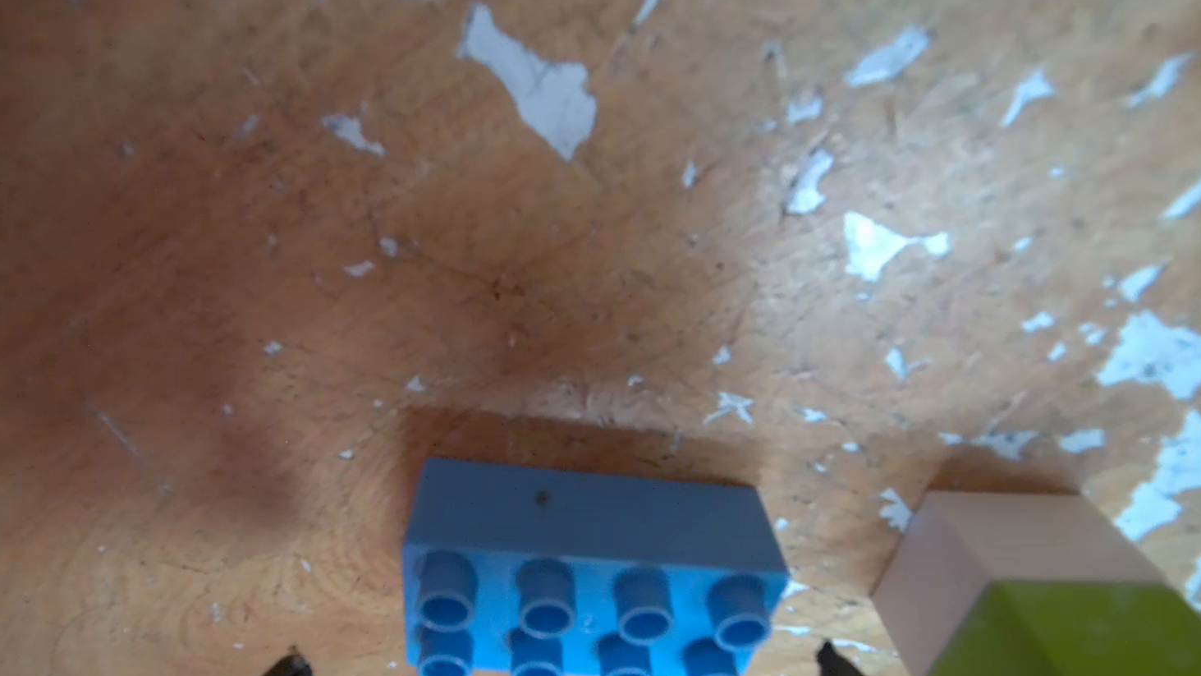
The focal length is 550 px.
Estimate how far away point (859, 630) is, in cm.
13.1
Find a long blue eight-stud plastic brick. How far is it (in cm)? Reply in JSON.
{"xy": [590, 575], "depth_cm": 9.1}
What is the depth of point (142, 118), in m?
0.072
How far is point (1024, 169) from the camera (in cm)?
7.6
